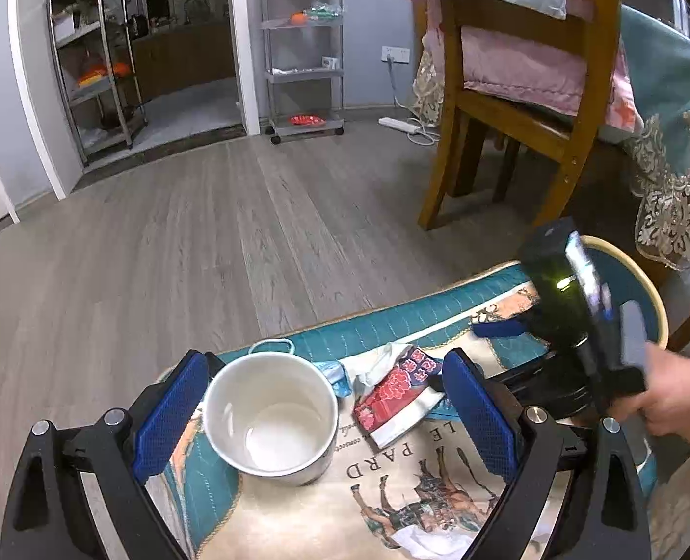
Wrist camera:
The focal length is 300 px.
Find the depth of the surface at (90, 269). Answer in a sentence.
The surface at (90, 269) lies at roughly 69.0 cm from the camera.

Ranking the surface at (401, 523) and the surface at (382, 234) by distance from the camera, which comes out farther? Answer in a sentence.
When the surface at (401, 523) and the surface at (382, 234) are compared by camera distance, the farther is the surface at (382, 234).

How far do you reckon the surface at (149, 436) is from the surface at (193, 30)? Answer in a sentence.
distance from the surface at (149, 436) to the surface at (193, 30) is roughly 334.0 cm

